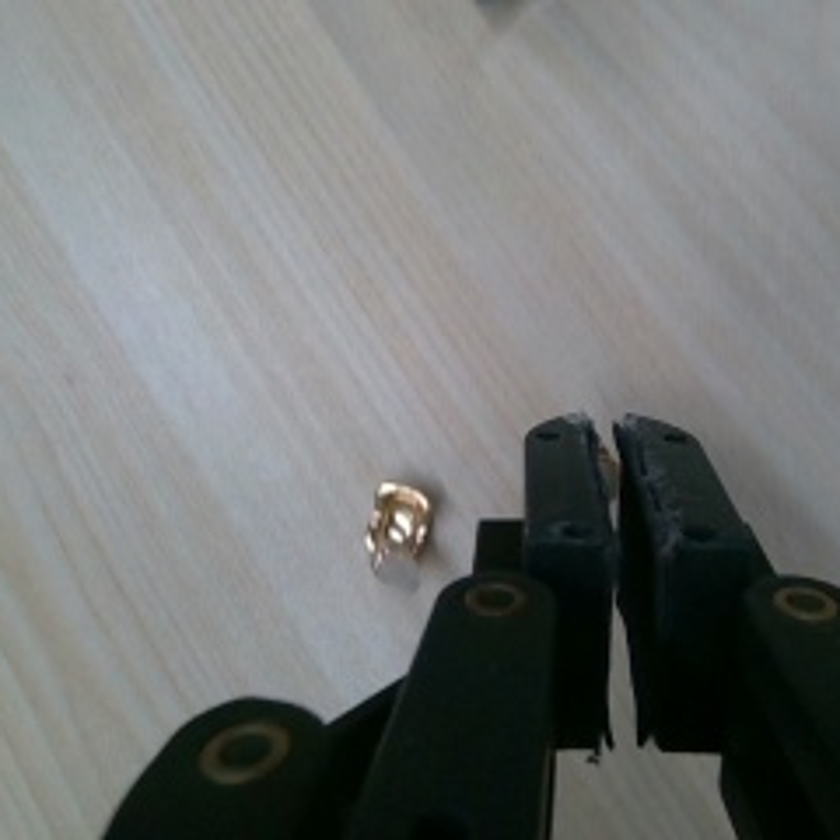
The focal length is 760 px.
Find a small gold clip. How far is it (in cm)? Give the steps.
Position in the image: (397, 526)
Edge pixels: (386, 579), (409, 488)
Span in pixels = √((409 - 386)² + (579 - 488)²) = 94 px
True span ≈ 1.6 cm
Distance from the camera = focal length × true span / span in pixels = 760 × 1.6 / 94 = 12.9 cm
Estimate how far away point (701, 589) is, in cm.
7.2
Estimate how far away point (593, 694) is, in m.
0.076
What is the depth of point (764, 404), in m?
0.127
